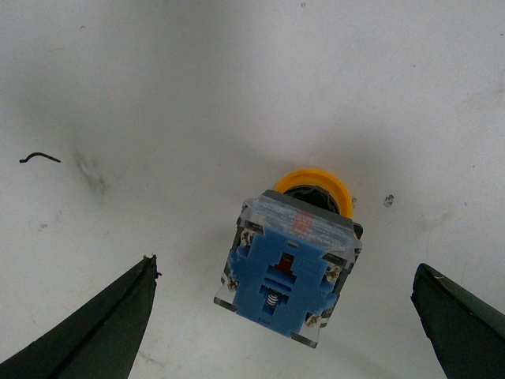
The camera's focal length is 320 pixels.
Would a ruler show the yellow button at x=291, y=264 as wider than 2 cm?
yes

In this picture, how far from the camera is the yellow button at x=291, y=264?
~8.8 cm

